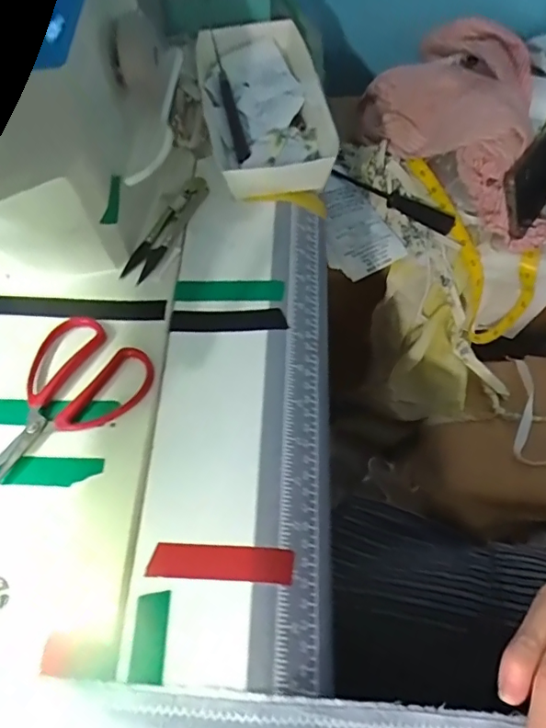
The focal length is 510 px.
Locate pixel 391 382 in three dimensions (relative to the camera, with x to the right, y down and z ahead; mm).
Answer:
(156, 25, 675)

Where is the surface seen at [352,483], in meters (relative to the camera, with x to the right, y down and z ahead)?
(0.152, 0.227, 0.977)

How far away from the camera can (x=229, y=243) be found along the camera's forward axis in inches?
14.91

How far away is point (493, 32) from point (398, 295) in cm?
28.9

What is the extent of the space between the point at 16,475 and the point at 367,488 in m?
0.787

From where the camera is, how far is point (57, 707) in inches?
9.34

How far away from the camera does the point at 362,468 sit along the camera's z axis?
1129 mm

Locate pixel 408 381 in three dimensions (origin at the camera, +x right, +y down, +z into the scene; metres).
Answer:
(0.176, 0.023, 0.665)

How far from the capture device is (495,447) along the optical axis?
0.603 meters

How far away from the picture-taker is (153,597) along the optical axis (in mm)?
262

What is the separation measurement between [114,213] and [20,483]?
176 millimetres

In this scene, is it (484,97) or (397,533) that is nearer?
(397,533)

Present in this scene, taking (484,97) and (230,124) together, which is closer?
(230,124)

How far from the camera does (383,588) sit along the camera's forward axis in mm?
408

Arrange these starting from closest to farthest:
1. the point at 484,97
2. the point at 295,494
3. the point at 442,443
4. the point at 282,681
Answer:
1. the point at 282,681
2. the point at 295,494
3. the point at 484,97
4. the point at 442,443

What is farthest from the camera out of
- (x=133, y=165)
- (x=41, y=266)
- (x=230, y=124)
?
(x=230, y=124)

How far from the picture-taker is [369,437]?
1.101m

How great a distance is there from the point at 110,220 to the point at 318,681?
0.954 feet

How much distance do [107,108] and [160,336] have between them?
0.143 metres

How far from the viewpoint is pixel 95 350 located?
0.339 metres

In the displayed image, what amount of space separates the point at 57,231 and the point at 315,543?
248 mm

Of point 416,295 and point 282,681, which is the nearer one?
point 282,681

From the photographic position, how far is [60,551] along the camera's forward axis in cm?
27.8
